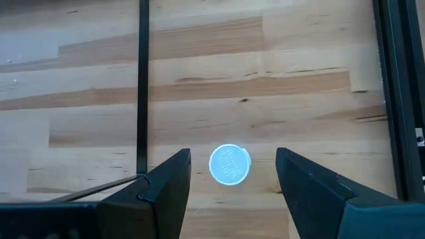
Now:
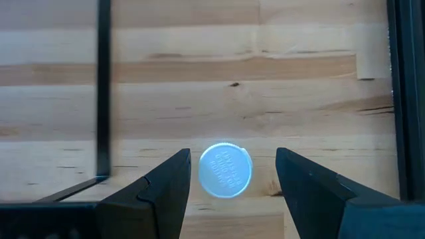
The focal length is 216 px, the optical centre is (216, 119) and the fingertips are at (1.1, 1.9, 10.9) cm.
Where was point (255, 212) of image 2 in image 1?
[263, 206]
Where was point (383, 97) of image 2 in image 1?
[376, 106]
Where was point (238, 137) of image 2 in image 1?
[248, 143]
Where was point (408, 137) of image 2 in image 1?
[399, 141]
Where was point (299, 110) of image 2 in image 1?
[300, 120]
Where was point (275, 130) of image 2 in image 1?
[280, 137]
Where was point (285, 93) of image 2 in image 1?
[287, 106]
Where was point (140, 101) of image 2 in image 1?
[170, 115]
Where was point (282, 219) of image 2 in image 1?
[287, 214]
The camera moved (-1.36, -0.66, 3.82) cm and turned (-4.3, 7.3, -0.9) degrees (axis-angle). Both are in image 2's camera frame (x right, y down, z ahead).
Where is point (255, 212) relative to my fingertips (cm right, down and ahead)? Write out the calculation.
In image 1: (263, 206)
Lens distortion: small
Corrected for the turn = (263, 206) rotated by (4.3, -7.3, 0.9) degrees = (233, 187)
Shift in y = 187 - 212 = -25 px
Pixels from centre = 187 - 119 = 68 px
Depth = (focal length * move down - pixels from centre * move ahead) / shift = (216 * (-0.66) - 68 * 3.82) / (-25) = (-142.56 - 259.76) / (-25) = -402.32 / (-25) = 16.1 cm
Right of the camera = (x - centre x) * depth / focal length = (255 - 216) * 16.1 / 216 = 2.9 cm
Down from the camera = (y - centre y) * depth / focal length = (212 - 119) * 16.1 / 216 = 6.9 cm
Offset = (right, down, depth) - fingertips = (2.9, 6.9, 16.1) - (1.1, 1.9, 10.9) = (1.8, 5.0, 5.2) cm
Between the fingers? no
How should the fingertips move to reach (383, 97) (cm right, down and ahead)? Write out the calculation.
In image 1: (376, 106)
Lens distortion: small
Corrected for the turn = (376, 106) rotated by (4.3, -7.3, 0.9) degrees = (338, 93)
Shift in x = 338 - 383 = -45 px
Pixels from centre = 338 - 216 = 122 px
Depth = (focal length * move right - pixels from centre * move ahead) / shift = (216 * (-1.36) - 122 * 3.82) / (-45) = (-293.76 - 466.04) / (-45) = -759.8 / (-45) = 16.9 cm
Right of the camera ~ 13.2 cm
Down from the camera ~ -1.8 cm
Offset = (right, down, depth) - fingertips = (13.2, -1.8, 16.9) - (1.1, 1.9, 10.9) = (12.1, -3.7, 6.0) cm
Between the fingers? no
